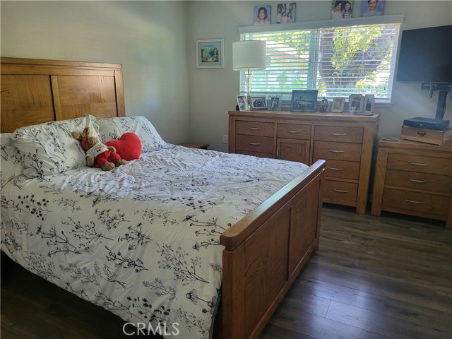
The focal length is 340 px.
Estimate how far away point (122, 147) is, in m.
2.58
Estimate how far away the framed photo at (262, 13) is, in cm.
412.7
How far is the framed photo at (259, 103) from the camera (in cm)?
419.7
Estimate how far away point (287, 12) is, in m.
3.97
